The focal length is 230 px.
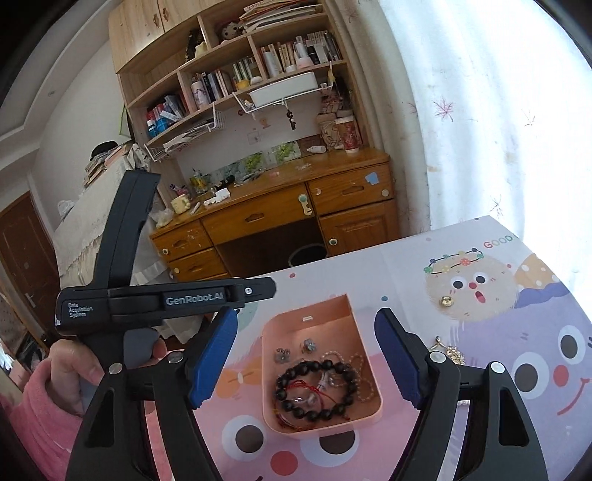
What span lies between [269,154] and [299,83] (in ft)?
1.82

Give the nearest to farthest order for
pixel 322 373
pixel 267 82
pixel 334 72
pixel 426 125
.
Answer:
pixel 322 373 → pixel 426 125 → pixel 267 82 → pixel 334 72

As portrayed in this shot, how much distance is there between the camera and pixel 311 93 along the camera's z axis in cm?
86.9

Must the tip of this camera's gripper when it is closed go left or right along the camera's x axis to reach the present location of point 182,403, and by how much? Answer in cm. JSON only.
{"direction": "left", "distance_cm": 4.0}

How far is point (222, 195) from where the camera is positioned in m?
0.97

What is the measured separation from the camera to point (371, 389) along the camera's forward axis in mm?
235

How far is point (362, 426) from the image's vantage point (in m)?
0.20

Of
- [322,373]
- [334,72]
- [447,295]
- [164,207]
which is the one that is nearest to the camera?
[322,373]

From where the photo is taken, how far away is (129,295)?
91 millimetres

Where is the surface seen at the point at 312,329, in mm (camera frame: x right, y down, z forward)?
(10, 119, 351)

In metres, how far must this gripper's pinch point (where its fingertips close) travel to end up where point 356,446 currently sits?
0.20

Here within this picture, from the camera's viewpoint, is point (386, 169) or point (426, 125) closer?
point (426, 125)

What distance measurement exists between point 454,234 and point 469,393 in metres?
0.46

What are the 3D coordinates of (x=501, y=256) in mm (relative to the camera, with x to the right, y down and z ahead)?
(379, 4, 322)

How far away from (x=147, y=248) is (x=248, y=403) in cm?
114.9

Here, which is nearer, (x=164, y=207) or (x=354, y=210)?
(x=354, y=210)

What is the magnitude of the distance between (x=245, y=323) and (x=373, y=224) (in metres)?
0.76

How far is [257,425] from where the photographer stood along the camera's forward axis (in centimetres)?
23.7

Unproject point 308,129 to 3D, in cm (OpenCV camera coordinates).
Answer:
(1.3, -75.4, 122.3)

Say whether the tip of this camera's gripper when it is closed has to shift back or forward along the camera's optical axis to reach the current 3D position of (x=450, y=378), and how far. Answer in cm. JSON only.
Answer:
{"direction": "back", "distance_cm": 7.0}

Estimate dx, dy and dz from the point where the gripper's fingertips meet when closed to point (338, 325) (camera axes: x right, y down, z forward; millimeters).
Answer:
(49, 74, 214)

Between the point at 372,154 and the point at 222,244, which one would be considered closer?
the point at 372,154

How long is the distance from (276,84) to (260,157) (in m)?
0.55

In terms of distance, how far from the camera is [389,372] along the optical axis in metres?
0.25

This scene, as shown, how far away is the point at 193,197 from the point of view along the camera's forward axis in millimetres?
1324

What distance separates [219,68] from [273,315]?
4.276 feet

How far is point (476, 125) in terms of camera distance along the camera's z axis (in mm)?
379
